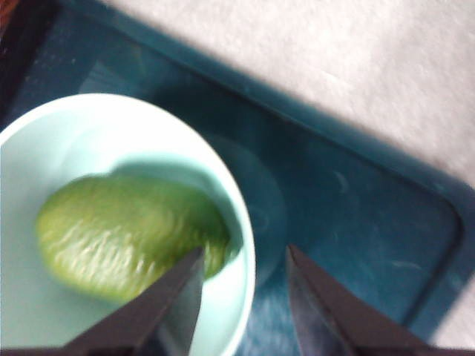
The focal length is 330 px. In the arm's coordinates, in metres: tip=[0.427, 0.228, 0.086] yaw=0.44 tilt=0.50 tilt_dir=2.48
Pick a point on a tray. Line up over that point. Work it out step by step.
Tray: at (356, 223)
Where the gripper would land: (246, 257)
Error right in the image: about 0.044 m
Error up in the image: about 0.011 m
Image right, in the arm's axes = (cos(yaw), sin(yaw)) = (cos(0.44), sin(0.44)) = (0.905, 0.426)
Image up, in the arm's axes = (-sin(yaw), cos(yaw)) = (-0.426, 0.905)
Move = error right * image right + error up * image up = 0.044 * (0.905, 0.426) + 0.011 * (-0.426, 0.905) = (0.035, 0.029) m
New position = tip + move = (0.427, 0.228) + (0.035, 0.029) = (0.462, 0.257) m
Distance to move = sqrt(0.035^2 + 0.029^2) = 0.045 m
Lined up before moving (within 0.02 m)? 0.045 >= 0.02, so no
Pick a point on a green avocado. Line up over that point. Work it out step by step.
Green avocado: at (127, 233)
Where the gripper would land: (246, 257)
Error right in the image: about -0.046 m
Error up in the image: about 0.007 m
Image right, in the arm's axes = (cos(yaw), sin(yaw)) = (cos(0.44), sin(0.44)) = (0.905, 0.426)
Image up, in the arm's axes = (-sin(yaw), cos(yaw)) = (-0.426, 0.905)
Move = error right * image right + error up * image up = -0.046 * (0.905, 0.426) + 0.007 * (-0.426, 0.905) = (-0.045, -0.013) m
New position = tip + move = (0.427, 0.228) + (-0.045, -0.013) = (0.382, 0.215) m
Distance to move = sqrt((-0.045)^2 + (-0.013)^2) = 0.047 m
Lined up before moving (within 0.02 m)? 0.047 >= 0.02, so no
